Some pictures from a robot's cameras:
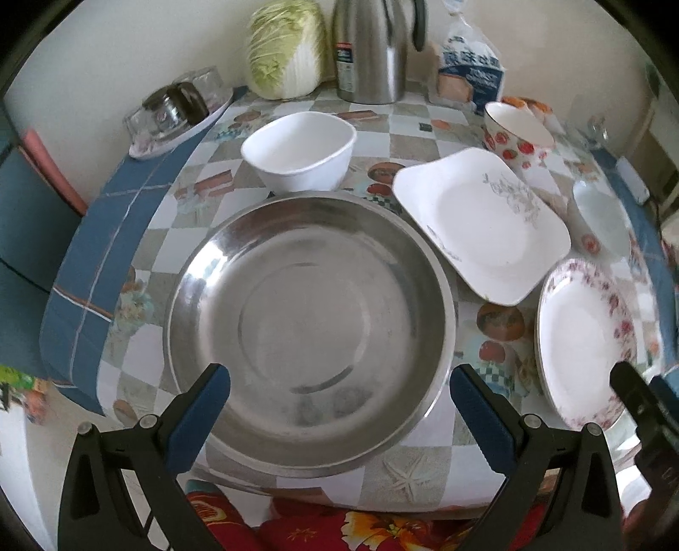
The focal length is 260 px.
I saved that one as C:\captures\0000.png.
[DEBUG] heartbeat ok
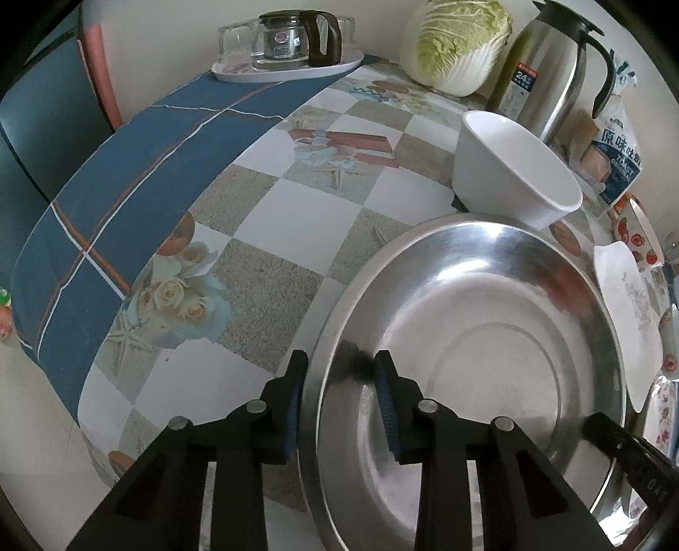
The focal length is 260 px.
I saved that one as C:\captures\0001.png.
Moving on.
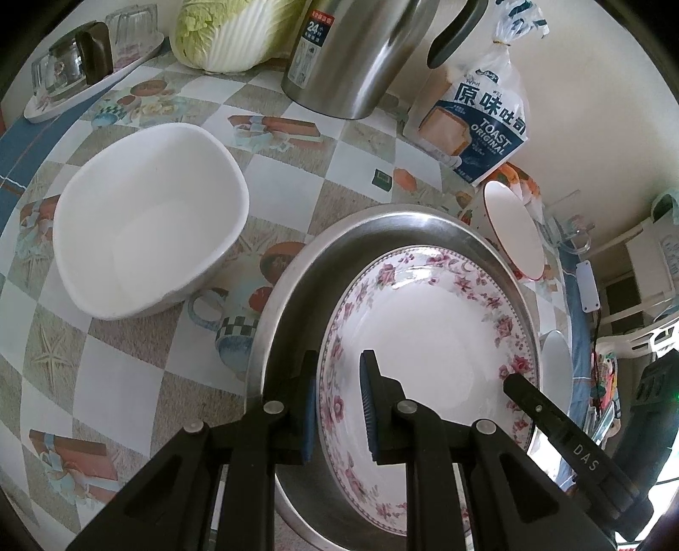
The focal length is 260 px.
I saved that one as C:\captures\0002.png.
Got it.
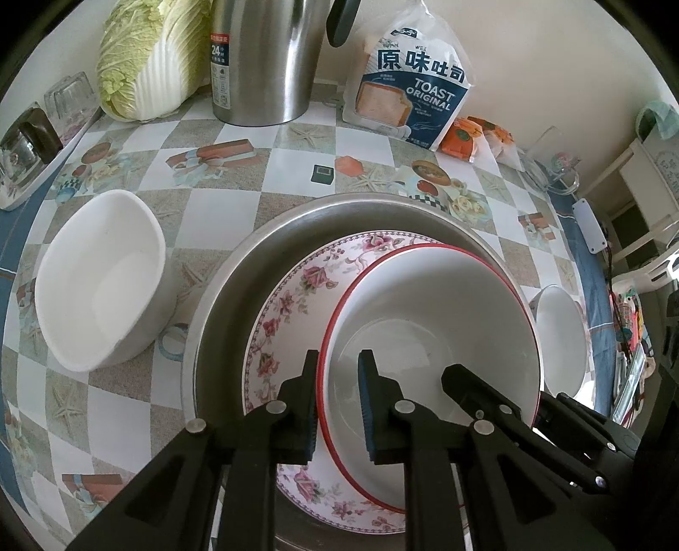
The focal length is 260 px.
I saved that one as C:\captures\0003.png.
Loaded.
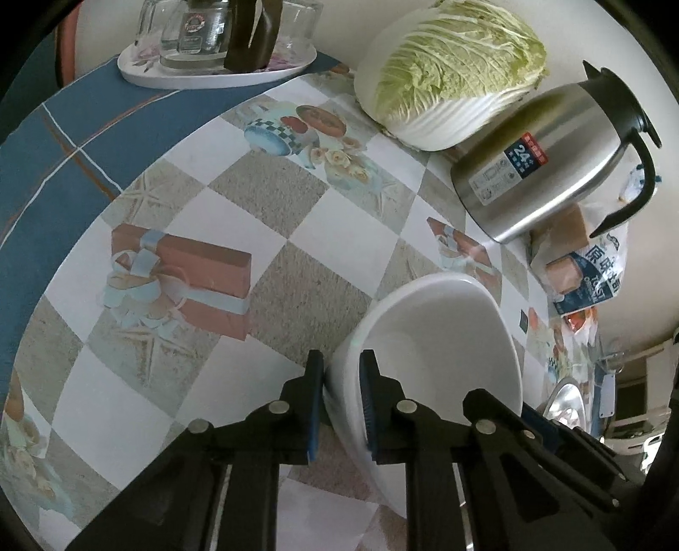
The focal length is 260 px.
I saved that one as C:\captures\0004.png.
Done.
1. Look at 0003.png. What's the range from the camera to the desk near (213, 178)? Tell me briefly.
Around 20.5 cm.
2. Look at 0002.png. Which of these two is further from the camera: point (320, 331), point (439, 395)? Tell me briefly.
Point (439, 395), by depth.
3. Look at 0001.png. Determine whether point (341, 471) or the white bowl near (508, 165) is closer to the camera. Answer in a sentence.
That would be point (341, 471).
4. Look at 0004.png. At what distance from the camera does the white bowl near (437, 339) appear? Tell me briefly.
Close to 14.8 cm.
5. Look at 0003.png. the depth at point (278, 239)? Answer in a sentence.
The depth is 13.4 cm.
